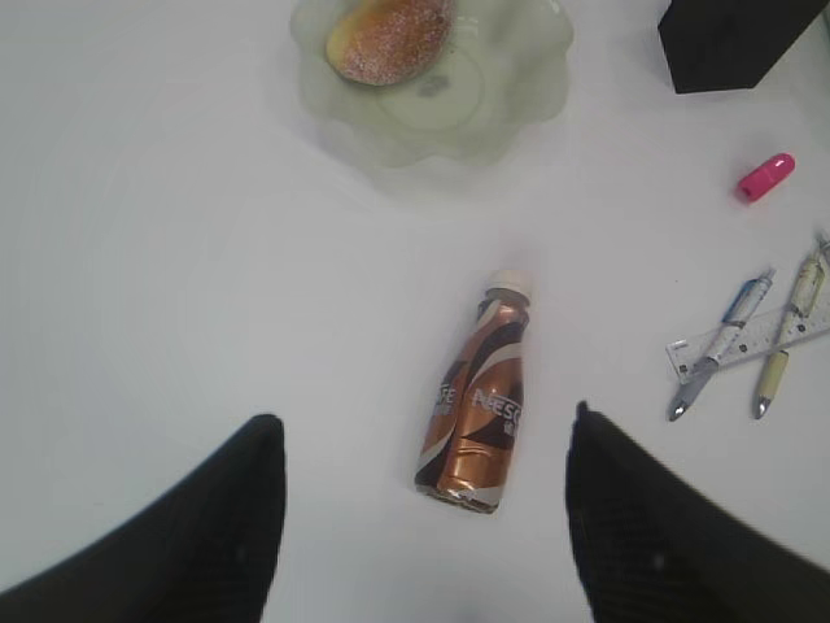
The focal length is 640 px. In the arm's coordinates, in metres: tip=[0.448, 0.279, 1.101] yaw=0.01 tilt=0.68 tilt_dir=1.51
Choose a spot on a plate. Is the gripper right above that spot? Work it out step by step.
Plate: at (519, 104)
Spot straight below the gripper: (389, 486)
Gap right in the image ≈ 0.096 m
Gap up in the image ≈ 0.294 m
Image right, in the arm's axes = (cos(yaw), sin(yaw)) = (cos(0.01), sin(0.01)) = (1.000, 0.010)
Image up, in the arm's axes = (-sin(yaw), cos(yaw)) = (-0.010, 1.000)
Move = gap right * image right + gap up * image up = 0.096 * (1.000, 0.010) + 0.294 * (-0.010, 1.000) = (0.093, 0.295) m
Goal = tip + move = (0.448, 0.279) + (0.093, 0.295) = (0.541, 0.574) m
Distance to move = sqrt(0.093^2 + 0.295^2) = 0.309 m
Lined up (within 0.02 m)? 0.309 >= 0.02, so no
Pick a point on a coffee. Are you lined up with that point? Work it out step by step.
Coffee: at (476, 422)
Spot straight below the gripper: (389, 486)
Gap right in the image ≈ 0.052 m
Gap up in the image ≈ 0.038 m
Image right, in the arm's axes = (cos(yaw), sin(yaw)) = (cos(0.01), sin(0.01)) = (1.000, 0.010)
Image up, in the arm's axes = (-sin(yaw), cos(yaw)) = (-0.010, 1.000)
Move = gap right * image right + gap up * image up = 0.052 * (1.000, 0.010) + 0.038 * (-0.010, 1.000) = (0.052, 0.039) m
Goal = tip + move = (0.448, 0.279) + (0.052, 0.039) = (0.500, 0.318) m
Distance to move = sqrt(0.052^2 + 0.039^2) = 0.065 m
Lined up (within 0.02 m)? 0.065 >= 0.02, so no
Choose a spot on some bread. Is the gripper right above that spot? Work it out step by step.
Bread: at (385, 36)
Spot straight below the gripper: (389, 486)
Gap right in the image ≈ -0.013 m
Gap up in the image ≈ 0.325 m
Image right, in the arm's axes = (cos(yaw), sin(yaw)) = (cos(0.01), sin(0.01)) = (1.000, 0.010)
Image up, in the arm's axes = (-sin(yaw), cos(yaw)) = (-0.010, 1.000)
Move = gap right * image right + gap up * image up = -0.013 * (1.000, 0.010) + 0.325 * (-0.010, 1.000) = (-0.016, 0.325) m
Goal = tip + move = (0.448, 0.279) + (-0.016, 0.325) = (0.432, 0.604) m
Distance to move = sqrt((-0.016)^2 + 0.325^2) = 0.325 m
Lined up (within 0.02 m)? 0.325 >= 0.02, so no
